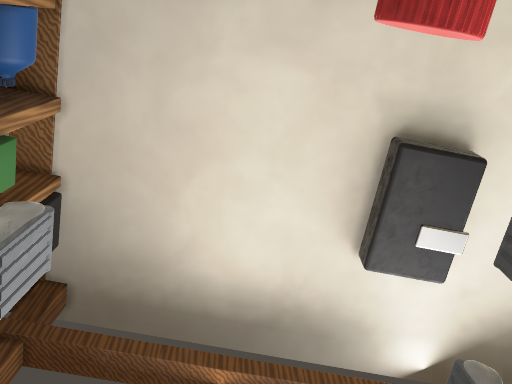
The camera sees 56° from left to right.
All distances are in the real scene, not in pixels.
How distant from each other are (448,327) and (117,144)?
5.590 ft

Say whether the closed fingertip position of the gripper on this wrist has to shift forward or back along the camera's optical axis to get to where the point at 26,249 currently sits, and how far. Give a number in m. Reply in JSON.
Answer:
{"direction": "back", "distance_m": 0.020}

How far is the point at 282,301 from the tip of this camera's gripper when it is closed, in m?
2.126

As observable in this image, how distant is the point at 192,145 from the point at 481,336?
1.601 metres

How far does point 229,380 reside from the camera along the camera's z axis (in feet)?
6.041

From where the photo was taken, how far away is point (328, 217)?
207.8 centimetres

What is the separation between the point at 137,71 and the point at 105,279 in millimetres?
946

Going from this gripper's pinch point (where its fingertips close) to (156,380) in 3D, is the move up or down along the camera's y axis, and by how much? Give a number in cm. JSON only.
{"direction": "down", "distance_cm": 69.7}

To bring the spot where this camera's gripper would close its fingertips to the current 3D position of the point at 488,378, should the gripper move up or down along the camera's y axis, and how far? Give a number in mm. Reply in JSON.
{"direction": "down", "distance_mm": 31}

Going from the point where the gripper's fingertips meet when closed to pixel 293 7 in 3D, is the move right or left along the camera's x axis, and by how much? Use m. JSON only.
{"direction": "right", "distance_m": 0.137}

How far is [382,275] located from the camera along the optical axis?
216.3 cm

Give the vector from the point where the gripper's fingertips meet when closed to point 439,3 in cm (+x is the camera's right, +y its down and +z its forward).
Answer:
(7.2, -10.3, 5.4)

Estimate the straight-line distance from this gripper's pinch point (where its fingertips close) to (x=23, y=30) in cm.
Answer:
175.4

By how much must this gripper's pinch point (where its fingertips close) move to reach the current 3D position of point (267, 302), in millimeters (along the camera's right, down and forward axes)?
(49, 483, 2071)

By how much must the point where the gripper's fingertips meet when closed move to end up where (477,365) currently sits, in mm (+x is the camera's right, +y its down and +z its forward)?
(65, 29, 4)

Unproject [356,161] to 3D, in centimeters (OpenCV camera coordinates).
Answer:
(41.6, -12.6, 199.7)

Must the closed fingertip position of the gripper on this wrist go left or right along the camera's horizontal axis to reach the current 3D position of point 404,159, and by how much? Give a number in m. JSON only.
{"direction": "right", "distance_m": 0.559}

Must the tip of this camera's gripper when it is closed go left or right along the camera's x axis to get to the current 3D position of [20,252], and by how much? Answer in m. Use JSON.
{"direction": "left", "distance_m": 0.063}

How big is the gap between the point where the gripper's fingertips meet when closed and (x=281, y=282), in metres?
2.076

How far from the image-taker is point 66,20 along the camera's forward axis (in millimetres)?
1837
